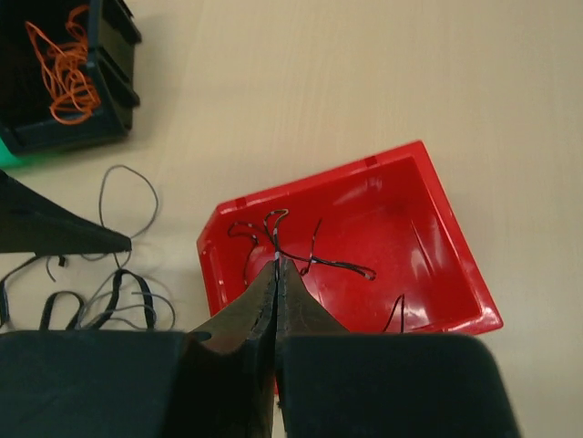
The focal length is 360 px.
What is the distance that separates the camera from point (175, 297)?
0.310 m

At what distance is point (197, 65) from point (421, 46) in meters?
0.232

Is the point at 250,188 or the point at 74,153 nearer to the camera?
the point at 250,188

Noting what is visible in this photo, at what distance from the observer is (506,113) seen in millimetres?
304

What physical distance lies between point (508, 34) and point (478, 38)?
2.6 centimetres

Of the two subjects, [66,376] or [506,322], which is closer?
[66,376]

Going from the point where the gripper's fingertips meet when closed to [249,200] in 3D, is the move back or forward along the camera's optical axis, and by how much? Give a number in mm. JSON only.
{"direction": "forward", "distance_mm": 91}

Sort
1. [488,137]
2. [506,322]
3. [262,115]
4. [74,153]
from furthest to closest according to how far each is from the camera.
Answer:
[74,153]
[262,115]
[488,137]
[506,322]

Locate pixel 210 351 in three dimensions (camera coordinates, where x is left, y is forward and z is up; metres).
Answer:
(0.009, 0.041, -0.015)

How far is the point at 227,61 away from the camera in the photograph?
383 mm

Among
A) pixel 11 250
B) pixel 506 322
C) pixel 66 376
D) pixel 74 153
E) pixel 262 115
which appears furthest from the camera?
pixel 74 153

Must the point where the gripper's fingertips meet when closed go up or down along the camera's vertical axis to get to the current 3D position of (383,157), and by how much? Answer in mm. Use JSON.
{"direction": "up", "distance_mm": 61}

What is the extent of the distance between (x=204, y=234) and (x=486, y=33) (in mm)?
315

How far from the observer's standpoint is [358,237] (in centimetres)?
29.4

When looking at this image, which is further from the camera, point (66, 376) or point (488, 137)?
point (488, 137)

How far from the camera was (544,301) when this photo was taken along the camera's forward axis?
0.837 feet

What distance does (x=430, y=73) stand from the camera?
1.085 ft

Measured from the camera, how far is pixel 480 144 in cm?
30.1

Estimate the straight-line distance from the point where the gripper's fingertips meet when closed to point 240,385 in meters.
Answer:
0.099

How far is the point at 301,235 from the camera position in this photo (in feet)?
0.990

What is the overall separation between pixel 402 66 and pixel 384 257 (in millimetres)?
186

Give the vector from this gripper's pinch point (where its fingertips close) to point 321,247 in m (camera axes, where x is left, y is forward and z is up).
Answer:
(-0.028, 0.148, -0.002)

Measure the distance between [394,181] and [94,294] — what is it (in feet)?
0.920

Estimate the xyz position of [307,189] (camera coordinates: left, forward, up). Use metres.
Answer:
(-0.009, 0.237, 0.021)

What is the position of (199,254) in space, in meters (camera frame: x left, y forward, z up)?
(0.072, 0.274, -0.025)

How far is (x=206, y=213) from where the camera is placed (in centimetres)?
33.1

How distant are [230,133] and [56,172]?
0.197 meters
